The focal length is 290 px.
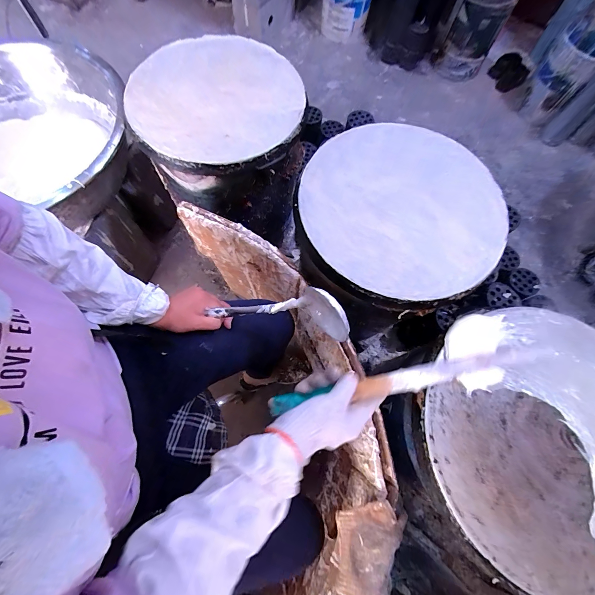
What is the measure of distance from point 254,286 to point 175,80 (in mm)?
542

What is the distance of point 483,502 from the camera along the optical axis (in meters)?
0.379

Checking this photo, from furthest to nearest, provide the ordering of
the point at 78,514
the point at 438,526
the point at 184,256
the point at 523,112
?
the point at 523,112 > the point at 184,256 > the point at 438,526 > the point at 78,514

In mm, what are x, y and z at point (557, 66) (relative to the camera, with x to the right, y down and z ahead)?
(1681, -1494, 1876)

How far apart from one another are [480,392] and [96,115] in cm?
126.7

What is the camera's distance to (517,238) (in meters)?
1.477

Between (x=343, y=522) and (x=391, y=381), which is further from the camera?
(x=343, y=522)

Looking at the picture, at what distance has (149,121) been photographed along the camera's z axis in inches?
23.92

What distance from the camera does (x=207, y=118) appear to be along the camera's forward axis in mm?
622

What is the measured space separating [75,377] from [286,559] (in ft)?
1.619

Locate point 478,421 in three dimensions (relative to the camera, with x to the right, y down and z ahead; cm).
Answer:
(25.7, 17.7, 41.3)

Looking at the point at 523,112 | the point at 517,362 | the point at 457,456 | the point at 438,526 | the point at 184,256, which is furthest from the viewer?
the point at 523,112

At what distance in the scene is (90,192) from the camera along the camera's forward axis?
728 millimetres

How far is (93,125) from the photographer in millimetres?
947

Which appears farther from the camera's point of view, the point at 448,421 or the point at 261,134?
the point at 261,134

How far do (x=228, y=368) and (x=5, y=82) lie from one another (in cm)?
113.8

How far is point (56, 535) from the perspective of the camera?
0.512ft

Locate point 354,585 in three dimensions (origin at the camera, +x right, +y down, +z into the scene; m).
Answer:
(0.081, 0.410, 0.412)

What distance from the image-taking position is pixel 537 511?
0.378m

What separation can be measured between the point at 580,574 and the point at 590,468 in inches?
4.96

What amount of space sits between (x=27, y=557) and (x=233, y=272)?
2.461 feet

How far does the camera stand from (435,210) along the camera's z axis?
0.537m

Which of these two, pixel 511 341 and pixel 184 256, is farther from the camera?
pixel 184 256
